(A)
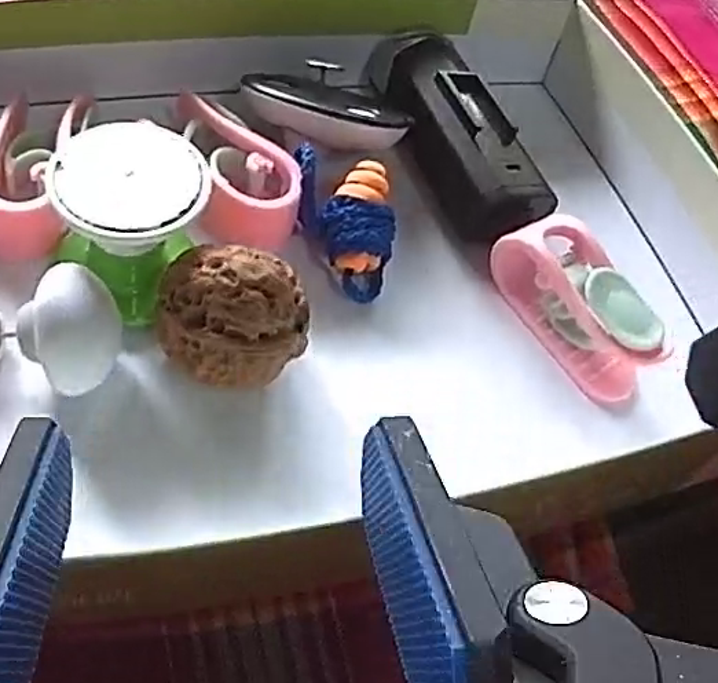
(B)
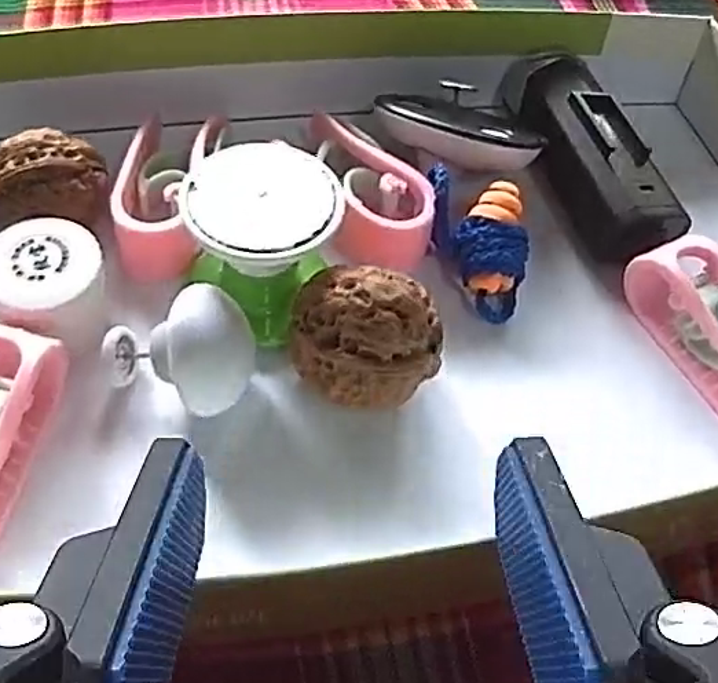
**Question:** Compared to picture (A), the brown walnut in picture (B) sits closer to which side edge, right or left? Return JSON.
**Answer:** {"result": "right"}

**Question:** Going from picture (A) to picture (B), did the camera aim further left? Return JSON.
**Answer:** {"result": "yes"}

